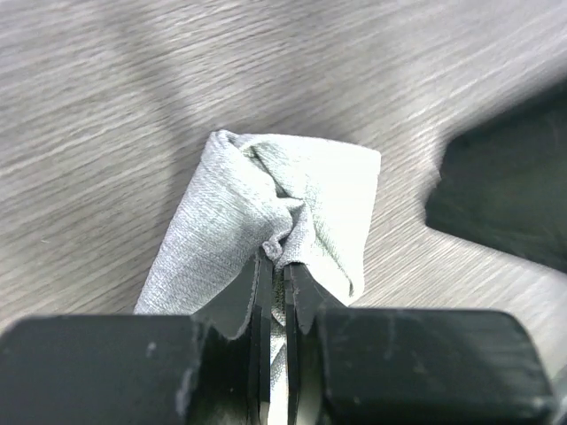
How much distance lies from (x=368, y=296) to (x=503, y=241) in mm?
131

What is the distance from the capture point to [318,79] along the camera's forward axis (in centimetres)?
15.8

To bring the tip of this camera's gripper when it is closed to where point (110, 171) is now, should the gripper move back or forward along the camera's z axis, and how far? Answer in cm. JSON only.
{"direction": "back", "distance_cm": 2.1}

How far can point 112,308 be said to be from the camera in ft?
0.453

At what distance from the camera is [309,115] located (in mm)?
159

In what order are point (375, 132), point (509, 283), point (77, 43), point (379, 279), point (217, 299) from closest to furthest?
1. point (217, 299)
2. point (77, 43)
3. point (375, 132)
4. point (379, 279)
5. point (509, 283)

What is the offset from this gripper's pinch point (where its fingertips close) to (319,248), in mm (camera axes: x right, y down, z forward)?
(18, -4, 1)

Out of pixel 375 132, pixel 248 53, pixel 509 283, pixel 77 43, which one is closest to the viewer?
pixel 77 43

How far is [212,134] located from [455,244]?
6.63 inches

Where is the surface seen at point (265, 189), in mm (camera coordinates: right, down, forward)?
(-8, -10, 138)

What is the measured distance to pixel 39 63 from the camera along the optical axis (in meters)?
0.114

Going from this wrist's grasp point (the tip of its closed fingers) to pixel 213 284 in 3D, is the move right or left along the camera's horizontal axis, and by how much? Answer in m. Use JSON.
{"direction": "left", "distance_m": 0.026}

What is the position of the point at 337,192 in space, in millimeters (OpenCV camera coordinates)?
(23, -10, 152)

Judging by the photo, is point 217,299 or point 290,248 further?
point 290,248

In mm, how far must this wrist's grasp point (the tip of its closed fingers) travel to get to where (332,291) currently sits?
32

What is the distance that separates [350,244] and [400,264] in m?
0.062

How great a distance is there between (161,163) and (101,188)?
24 millimetres

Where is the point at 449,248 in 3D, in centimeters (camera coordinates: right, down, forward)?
(10.5, 2.2, 21.9)

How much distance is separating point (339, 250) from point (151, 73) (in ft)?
0.338

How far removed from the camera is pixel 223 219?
139 millimetres

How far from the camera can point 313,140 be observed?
0.499ft

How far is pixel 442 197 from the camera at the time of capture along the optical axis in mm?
79

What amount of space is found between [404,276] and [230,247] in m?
0.116

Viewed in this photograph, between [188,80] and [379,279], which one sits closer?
[188,80]

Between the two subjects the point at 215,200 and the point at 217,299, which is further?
the point at 215,200

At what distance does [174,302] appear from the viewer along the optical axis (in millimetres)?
143

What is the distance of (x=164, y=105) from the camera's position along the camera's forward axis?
13.2 centimetres
